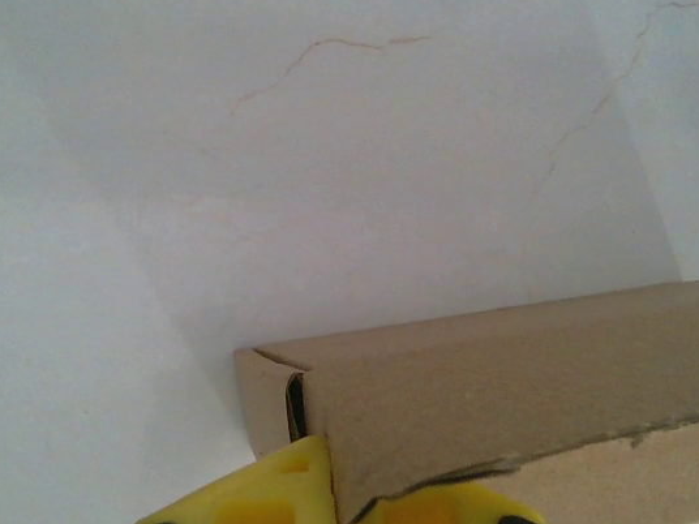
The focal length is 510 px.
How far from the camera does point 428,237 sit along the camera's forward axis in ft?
0.949

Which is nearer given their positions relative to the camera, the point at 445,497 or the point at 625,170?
the point at 445,497

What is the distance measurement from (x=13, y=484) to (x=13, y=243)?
109 millimetres

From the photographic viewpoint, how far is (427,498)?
0.233 feet

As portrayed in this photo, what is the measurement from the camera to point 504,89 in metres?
0.315

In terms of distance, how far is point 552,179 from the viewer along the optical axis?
317mm

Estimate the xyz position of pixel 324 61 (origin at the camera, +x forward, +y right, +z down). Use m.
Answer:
(0.285, -0.014, -0.110)

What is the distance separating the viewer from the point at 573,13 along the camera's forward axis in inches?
13.24

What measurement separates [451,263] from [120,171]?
0.594 ft

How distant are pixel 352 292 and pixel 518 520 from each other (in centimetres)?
21.1

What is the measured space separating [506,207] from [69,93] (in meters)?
0.242

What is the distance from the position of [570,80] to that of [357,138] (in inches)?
5.89

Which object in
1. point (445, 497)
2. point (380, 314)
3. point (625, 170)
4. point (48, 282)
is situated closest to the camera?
point (445, 497)

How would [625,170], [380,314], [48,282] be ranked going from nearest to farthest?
[48,282], [380,314], [625,170]

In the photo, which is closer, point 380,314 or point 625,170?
point 380,314

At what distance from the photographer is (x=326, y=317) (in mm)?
267

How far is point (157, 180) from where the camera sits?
25.2 cm

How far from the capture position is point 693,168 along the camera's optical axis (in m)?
0.349

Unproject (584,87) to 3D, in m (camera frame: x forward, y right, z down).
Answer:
(0.332, 0.149, -0.111)

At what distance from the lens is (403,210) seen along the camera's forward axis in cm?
28.7

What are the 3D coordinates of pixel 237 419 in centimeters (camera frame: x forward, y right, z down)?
(24.8, -5.5, 7.7)

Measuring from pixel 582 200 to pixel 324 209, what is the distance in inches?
6.45

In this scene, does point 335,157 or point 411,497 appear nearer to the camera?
point 411,497
